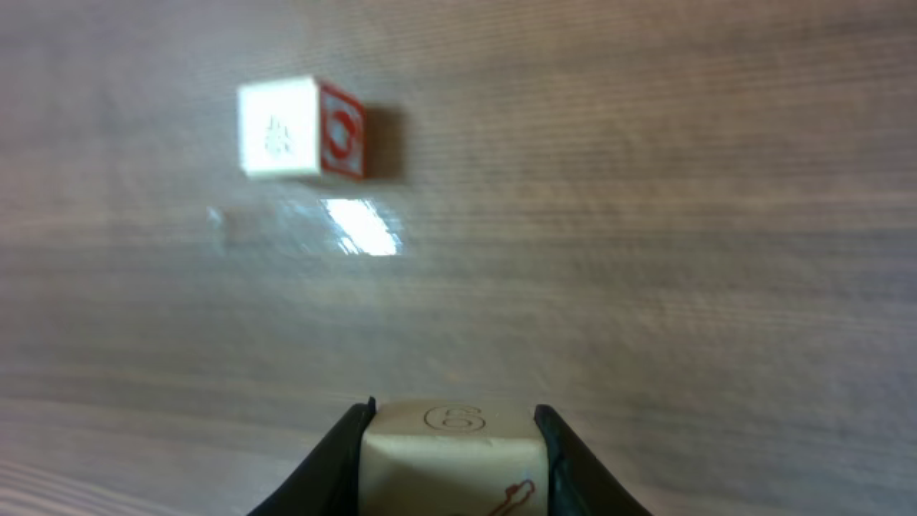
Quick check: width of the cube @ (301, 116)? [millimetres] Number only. 41
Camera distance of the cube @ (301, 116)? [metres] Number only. 0.148
